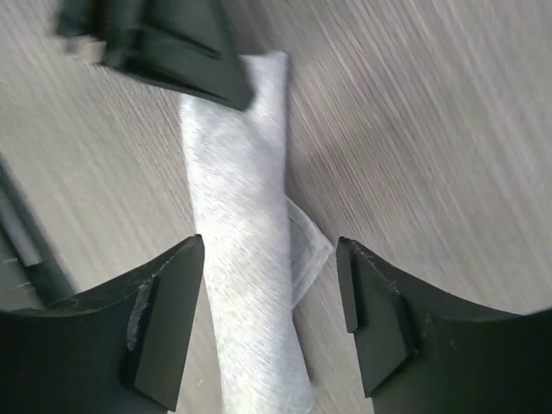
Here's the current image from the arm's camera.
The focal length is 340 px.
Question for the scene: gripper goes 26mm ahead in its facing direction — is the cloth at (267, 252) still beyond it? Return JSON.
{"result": true}
